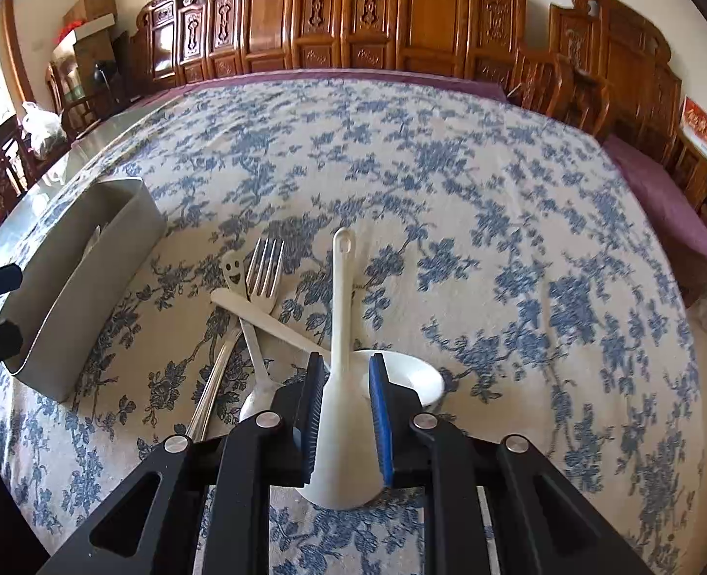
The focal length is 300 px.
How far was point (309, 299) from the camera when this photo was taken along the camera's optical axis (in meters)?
0.195

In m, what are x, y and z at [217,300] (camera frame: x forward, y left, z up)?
(0.186, 0.091, -0.009)

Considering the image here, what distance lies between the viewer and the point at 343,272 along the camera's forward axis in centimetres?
20.4

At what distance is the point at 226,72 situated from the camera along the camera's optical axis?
1.087 meters

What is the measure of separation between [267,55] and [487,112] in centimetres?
112.2

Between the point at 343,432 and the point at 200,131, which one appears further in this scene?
the point at 200,131

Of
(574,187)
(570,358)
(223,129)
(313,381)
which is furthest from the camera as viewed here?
(223,129)

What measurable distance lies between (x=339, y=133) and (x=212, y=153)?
16.5 cm

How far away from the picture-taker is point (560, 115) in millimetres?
462

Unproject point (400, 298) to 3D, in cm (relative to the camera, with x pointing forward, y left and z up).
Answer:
(19.5, -3.0, -0.7)

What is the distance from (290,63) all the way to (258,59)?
0.170 meters

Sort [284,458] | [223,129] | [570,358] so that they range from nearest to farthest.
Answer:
[284,458], [570,358], [223,129]

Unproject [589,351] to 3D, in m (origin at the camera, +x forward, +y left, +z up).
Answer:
(0.163, -0.170, -0.045)

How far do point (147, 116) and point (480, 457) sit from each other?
82.3 centimetres

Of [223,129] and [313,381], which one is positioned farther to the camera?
[223,129]

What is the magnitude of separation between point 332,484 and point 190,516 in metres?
0.089

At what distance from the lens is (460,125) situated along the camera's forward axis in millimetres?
360

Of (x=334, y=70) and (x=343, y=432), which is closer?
(x=343, y=432)

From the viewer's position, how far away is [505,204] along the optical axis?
9.97 inches

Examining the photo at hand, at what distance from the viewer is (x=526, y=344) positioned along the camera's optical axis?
0.170 meters

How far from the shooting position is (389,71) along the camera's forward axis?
0.913m

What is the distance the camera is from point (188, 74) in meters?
1.113

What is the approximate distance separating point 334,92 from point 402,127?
0.191 meters
